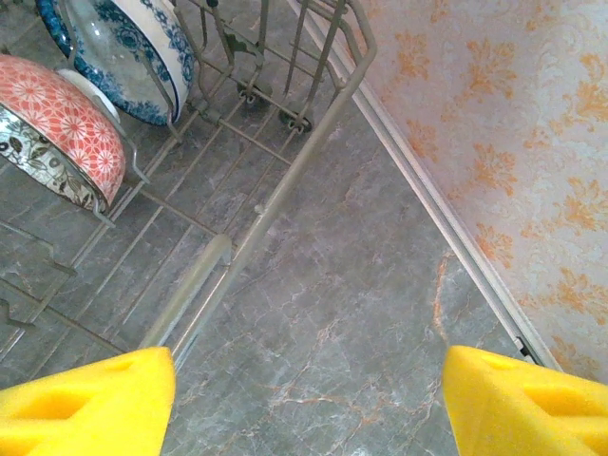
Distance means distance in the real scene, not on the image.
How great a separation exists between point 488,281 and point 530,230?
0.245 ft

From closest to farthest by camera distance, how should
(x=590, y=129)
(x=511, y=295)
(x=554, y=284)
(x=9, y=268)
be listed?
(x=590, y=129), (x=9, y=268), (x=554, y=284), (x=511, y=295)

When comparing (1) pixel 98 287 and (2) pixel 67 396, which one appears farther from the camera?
(1) pixel 98 287

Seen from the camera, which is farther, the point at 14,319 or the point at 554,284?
the point at 554,284

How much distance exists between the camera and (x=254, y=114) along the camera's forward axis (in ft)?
1.198

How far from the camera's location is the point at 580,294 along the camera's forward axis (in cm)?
33.9

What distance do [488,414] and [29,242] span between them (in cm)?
35.3

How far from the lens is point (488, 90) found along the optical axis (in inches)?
12.73

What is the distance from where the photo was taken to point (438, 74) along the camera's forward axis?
1.190 feet

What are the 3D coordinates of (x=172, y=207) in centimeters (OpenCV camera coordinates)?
(-12.0, -1.5, 32.9)

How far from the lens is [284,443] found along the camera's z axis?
29.6 centimetres

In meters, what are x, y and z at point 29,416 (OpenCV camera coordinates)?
(-0.049, 0.034, 0.066)

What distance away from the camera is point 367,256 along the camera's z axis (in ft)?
1.149

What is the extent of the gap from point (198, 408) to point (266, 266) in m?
0.125

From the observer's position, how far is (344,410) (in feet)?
1.017

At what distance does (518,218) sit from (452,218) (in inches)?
2.73

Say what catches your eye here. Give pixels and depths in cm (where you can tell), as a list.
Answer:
- dish rack (313, 123)
- brown-speckled bowl (57, 123): 20.3 cm

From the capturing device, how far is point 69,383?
0.234 ft
